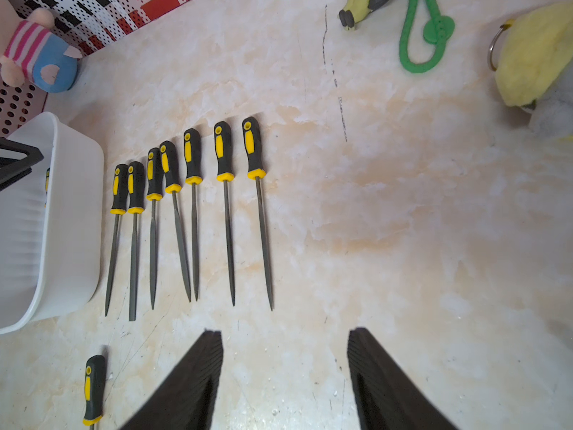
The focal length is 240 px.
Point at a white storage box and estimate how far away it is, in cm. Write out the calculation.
Pixel: (48, 238)
Endpoints: (26, 323), (61, 123)
Apparent size = sqrt((61 - 26)**2 + (323 - 123)**2) = 203 px
Physical size ~ 21.3 cm
Depth = focal length * physical size / apparent size = 240 * 21.3 / 203 = 25.2 cm
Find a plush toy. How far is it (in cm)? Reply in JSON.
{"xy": [22, 56], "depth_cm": 36.9}
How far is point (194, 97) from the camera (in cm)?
30.4
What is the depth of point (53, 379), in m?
0.30
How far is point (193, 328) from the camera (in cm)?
24.0
